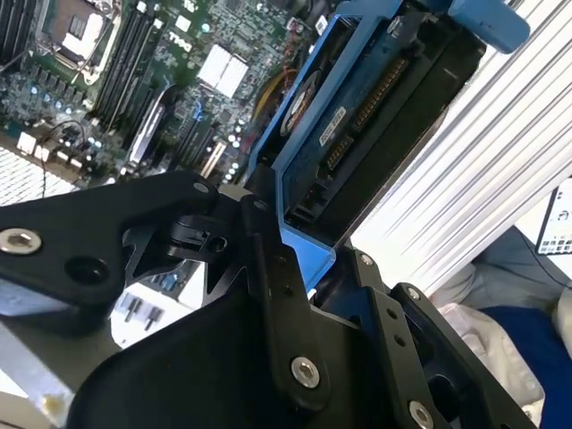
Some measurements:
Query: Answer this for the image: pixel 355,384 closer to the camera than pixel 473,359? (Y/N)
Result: Y
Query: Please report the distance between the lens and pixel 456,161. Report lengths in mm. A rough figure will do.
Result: 464
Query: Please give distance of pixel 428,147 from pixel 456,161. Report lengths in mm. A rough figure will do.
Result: 44
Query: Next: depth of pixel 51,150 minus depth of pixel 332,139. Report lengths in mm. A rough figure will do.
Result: 308
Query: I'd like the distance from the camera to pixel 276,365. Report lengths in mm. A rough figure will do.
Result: 62
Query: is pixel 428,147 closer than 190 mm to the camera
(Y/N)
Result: N
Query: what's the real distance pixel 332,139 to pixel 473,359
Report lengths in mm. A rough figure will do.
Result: 79
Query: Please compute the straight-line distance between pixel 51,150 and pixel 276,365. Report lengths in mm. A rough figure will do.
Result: 479
